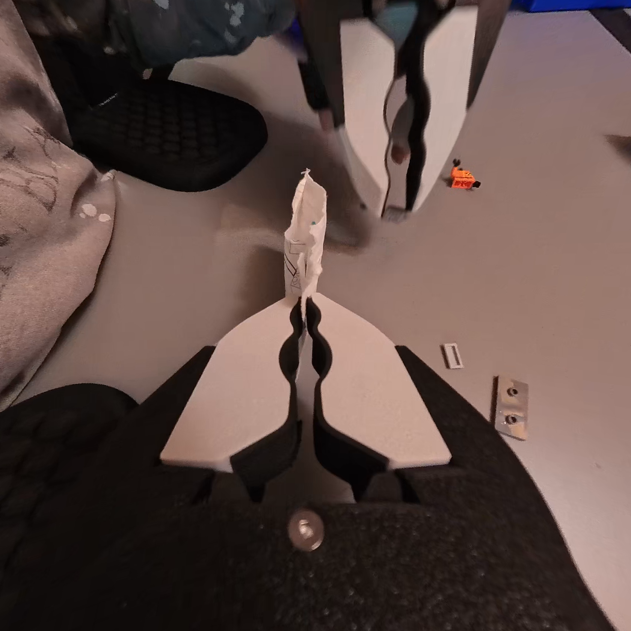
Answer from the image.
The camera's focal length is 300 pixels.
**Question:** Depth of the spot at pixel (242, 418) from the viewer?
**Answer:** 7.2cm

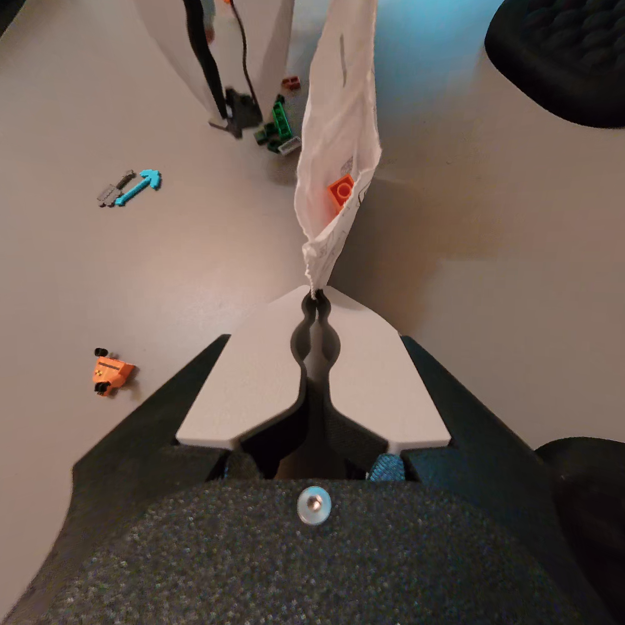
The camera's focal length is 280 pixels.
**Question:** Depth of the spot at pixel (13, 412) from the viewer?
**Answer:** 16.1cm

